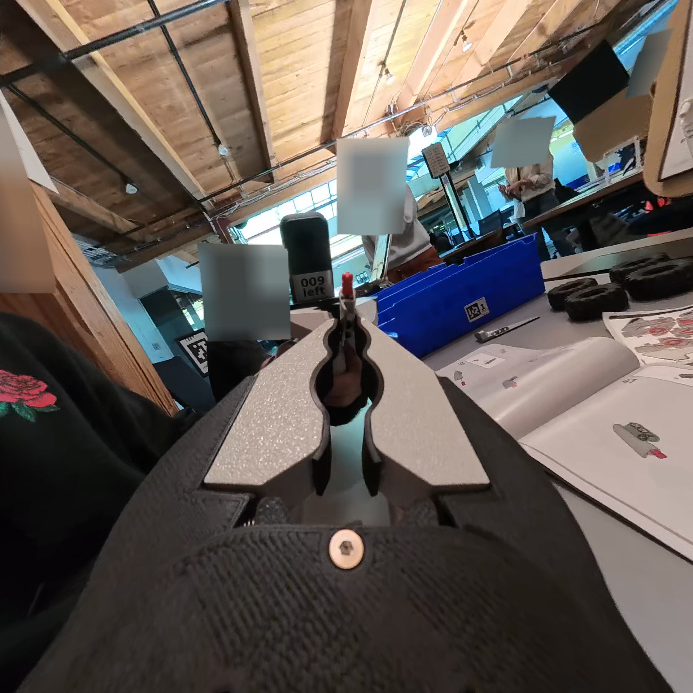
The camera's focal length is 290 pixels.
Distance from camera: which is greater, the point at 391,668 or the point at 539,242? The point at 539,242.
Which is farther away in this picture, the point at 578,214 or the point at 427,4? The point at 427,4.
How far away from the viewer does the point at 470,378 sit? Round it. 33 cm.
